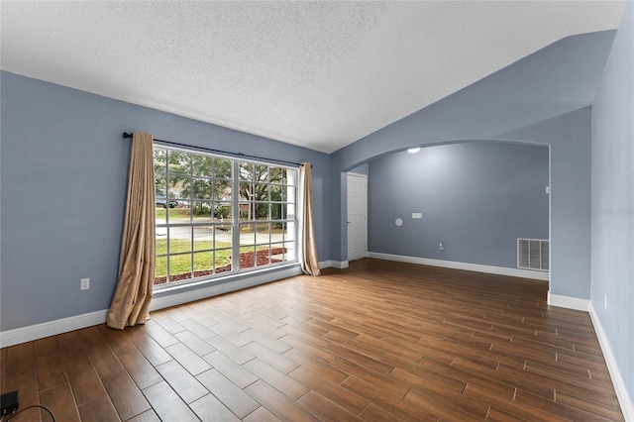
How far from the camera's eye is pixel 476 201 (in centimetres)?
566

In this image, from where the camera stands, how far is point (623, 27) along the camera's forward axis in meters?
2.04

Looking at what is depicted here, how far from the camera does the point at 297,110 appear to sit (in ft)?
13.3

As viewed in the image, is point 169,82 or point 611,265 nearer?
point 611,265

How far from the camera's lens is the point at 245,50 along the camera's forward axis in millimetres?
2721

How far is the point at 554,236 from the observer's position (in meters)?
3.63

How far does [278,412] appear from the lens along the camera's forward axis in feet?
5.55

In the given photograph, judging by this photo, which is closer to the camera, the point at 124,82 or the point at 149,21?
the point at 149,21

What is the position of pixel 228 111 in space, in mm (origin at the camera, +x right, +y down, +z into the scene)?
(-1183, -1329, 3754)

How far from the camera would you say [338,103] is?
4043 mm

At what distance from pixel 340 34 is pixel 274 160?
252cm

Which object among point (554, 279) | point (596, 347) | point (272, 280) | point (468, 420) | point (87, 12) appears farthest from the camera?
point (272, 280)

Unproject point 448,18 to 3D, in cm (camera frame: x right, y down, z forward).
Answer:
(131, -193, 282)

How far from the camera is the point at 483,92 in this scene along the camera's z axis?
4.09 meters

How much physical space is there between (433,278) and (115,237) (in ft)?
15.7

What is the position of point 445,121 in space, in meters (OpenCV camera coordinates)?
(2.02, -1.41, 4.42)

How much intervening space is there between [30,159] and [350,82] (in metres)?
3.46

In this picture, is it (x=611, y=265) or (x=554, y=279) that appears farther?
(x=554, y=279)

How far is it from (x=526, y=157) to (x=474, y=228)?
158 cm

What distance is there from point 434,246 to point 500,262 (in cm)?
125

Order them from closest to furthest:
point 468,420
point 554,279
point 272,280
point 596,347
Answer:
1. point 468,420
2. point 596,347
3. point 554,279
4. point 272,280

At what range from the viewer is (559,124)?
357 centimetres

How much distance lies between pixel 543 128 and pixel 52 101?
563 cm
